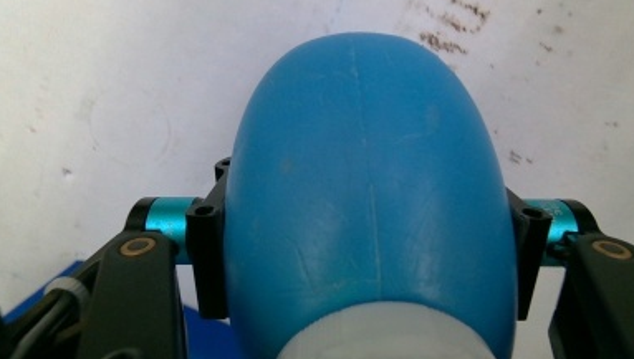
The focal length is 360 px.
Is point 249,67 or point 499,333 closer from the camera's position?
point 499,333

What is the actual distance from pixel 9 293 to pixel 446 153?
0.319m

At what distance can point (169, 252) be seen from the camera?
0.072 meters

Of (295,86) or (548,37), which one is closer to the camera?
(295,86)

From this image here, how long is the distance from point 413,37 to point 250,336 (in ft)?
0.606

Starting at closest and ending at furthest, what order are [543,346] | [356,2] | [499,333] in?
1. [499,333]
2. [356,2]
3. [543,346]

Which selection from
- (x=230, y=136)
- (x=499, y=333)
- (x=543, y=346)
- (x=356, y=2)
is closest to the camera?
(x=499, y=333)

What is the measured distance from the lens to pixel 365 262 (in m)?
0.064

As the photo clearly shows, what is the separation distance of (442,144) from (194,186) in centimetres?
18.8

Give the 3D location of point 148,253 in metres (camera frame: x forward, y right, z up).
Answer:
(0.071, -0.033, -0.015)

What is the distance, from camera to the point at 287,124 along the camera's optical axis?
0.076m

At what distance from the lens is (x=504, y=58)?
0.204 m

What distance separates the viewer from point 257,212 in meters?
0.072

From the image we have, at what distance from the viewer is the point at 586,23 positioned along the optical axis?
0.648 feet

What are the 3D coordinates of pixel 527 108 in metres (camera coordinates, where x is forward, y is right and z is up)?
(0.212, 0.126, 0.043)

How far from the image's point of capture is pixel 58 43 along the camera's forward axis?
20.5cm

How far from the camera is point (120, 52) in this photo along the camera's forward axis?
206mm

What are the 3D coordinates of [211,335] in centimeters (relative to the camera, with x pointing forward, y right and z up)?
(24.9, -7.3, -10.7)

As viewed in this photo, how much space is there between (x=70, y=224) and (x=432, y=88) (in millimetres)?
254

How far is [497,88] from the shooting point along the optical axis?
20.9cm

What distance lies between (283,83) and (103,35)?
17.7cm

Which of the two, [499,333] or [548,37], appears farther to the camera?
[548,37]

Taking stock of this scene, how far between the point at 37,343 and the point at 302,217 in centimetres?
4.9
